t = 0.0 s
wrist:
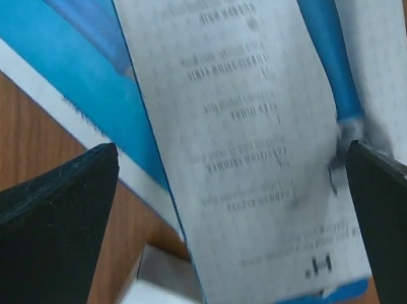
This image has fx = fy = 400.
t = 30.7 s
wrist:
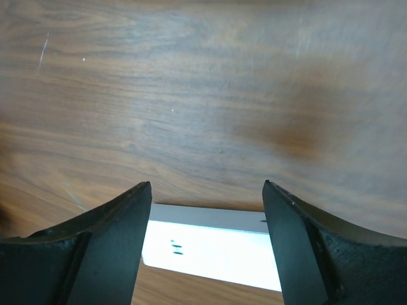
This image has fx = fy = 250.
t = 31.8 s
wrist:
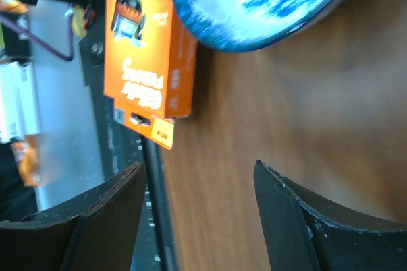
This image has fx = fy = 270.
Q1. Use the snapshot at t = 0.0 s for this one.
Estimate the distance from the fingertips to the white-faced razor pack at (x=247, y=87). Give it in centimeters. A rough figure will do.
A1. ~3 centimetres

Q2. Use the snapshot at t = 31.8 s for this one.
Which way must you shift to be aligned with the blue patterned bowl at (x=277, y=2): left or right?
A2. right

